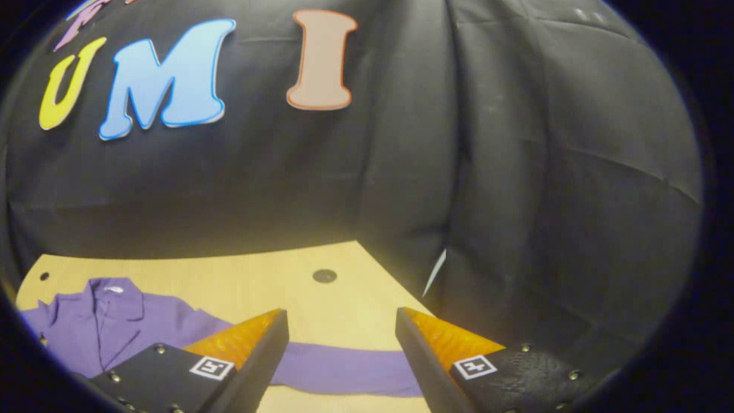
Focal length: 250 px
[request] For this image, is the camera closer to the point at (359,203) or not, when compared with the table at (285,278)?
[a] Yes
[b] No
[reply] [b]
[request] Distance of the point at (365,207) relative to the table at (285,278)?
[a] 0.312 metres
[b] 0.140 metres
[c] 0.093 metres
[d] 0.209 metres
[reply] [a]
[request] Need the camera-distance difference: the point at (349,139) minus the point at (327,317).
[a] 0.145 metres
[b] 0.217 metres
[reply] [b]
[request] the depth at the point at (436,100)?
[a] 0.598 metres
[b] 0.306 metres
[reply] [a]
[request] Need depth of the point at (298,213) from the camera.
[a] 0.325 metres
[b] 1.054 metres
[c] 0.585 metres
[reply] [c]
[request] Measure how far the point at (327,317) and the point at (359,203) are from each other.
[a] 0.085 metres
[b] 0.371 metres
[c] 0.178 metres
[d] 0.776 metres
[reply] [b]
